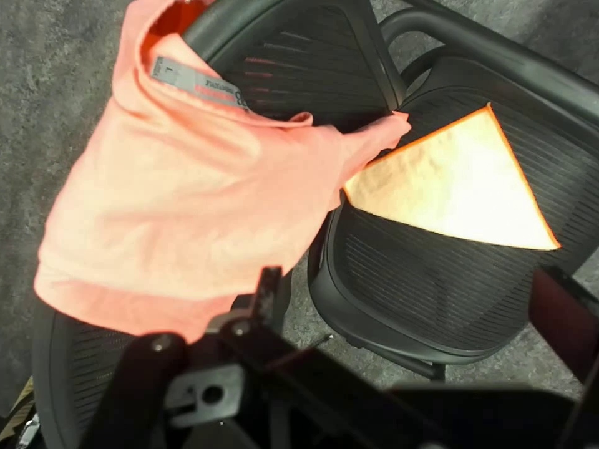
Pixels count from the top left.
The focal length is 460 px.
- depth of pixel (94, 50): 1313 millimetres
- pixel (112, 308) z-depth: 326 millimetres
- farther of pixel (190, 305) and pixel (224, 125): pixel (190, 305)
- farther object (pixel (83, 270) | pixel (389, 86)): pixel (389, 86)
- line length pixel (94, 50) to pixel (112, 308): 1214 millimetres
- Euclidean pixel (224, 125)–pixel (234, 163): 24 millimetres
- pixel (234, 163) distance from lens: 285 millimetres
